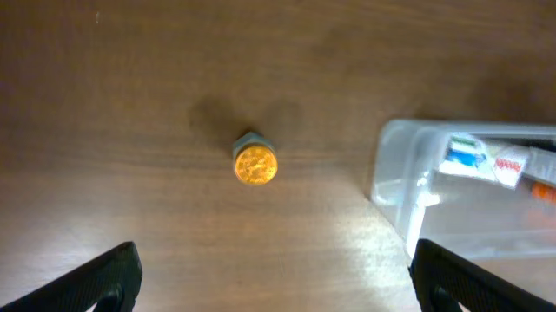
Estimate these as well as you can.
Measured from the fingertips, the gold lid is 0.169 metres away.
